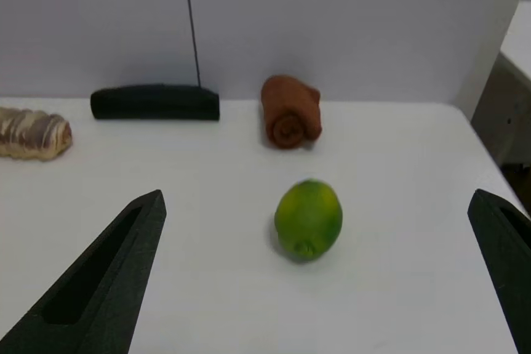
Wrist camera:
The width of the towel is 7.3 centimeters.
